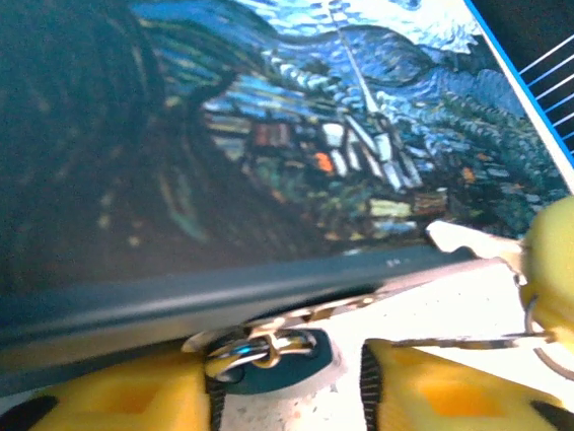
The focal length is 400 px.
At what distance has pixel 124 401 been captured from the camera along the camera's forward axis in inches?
2.75

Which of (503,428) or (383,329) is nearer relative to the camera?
(503,428)

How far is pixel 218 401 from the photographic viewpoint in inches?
3.52

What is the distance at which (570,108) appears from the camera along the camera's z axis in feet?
1.437

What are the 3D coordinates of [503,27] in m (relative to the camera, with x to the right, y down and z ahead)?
(0.264, -0.228, 0.475)

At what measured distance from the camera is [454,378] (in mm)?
70

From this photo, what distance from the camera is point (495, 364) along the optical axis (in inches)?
6.97

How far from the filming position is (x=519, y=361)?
7.44 inches

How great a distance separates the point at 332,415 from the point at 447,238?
3.07 inches

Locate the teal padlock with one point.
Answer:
(278, 368)

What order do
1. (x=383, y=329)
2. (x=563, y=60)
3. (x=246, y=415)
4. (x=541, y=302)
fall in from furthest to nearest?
(x=563, y=60) > (x=383, y=329) > (x=246, y=415) > (x=541, y=302)

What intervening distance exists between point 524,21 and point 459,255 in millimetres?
516

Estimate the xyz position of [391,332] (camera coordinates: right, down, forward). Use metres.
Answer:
(0.040, 0.044, 0.149)

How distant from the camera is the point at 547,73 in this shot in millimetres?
449

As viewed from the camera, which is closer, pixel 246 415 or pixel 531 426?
pixel 531 426

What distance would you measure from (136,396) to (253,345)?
0.023 m

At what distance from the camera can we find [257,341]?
7.8 cm

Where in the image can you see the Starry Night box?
(215, 123)

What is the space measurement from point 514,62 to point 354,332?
0.473 metres
